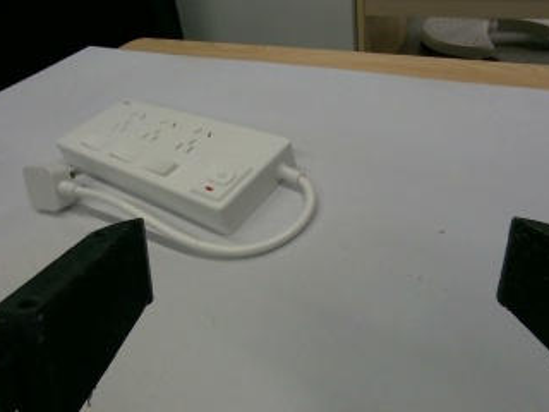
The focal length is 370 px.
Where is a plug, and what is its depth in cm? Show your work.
Position in the image: (43, 175)
Edges: (49, 163), (49, 210)
Span in pixels = 210 - 163 = 47 px
Physical span ~ 3.8 cm
Depth = focal length * physical span / span in pixels = 370 * 3.8 / 47 = 29.9 cm
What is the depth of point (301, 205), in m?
0.266
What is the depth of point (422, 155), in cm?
28.6
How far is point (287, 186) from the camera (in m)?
0.282
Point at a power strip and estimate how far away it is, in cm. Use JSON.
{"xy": [198, 163], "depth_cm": 27.8}
